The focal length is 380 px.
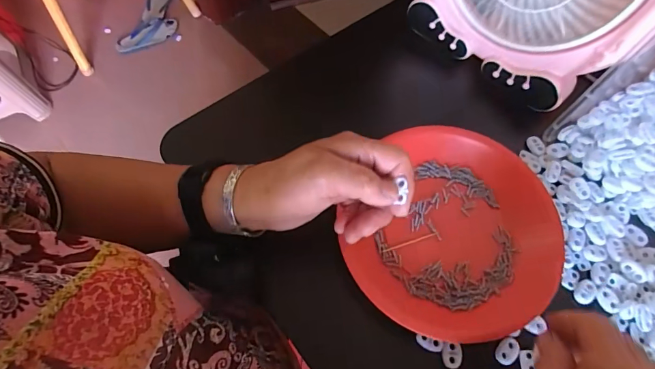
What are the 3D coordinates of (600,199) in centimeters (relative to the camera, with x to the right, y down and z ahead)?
(26.4, 1.4, 36.8)

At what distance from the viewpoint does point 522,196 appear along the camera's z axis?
1.207 ft

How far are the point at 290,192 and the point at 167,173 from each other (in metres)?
0.13

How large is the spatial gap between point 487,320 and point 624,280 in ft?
0.45

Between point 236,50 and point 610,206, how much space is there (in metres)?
1.40

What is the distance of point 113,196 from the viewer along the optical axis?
0.31 m

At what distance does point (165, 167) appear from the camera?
0.32m

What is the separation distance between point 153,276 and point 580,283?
35.5 centimetres

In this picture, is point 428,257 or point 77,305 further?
point 428,257

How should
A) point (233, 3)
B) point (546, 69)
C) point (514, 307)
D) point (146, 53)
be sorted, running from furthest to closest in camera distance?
point (233, 3), point (146, 53), point (546, 69), point (514, 307)

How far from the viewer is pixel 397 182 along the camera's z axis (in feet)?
0.88

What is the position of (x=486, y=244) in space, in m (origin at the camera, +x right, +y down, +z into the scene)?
(0.147, 0.056, 0.354)

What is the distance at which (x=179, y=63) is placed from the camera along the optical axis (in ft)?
4.79

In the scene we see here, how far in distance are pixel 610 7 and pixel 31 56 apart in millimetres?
1697

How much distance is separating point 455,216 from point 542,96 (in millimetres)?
167

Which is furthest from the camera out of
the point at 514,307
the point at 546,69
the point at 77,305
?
the point at 546,69

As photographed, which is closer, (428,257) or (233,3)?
(428,257)

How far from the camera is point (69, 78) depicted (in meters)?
1.38

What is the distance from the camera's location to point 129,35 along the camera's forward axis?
1.47m

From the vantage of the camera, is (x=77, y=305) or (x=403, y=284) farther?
(x=403, y=284)

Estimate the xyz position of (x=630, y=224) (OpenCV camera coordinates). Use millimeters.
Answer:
(285, 38, 359)

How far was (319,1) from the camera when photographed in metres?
1.58

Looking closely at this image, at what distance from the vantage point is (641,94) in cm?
37.5
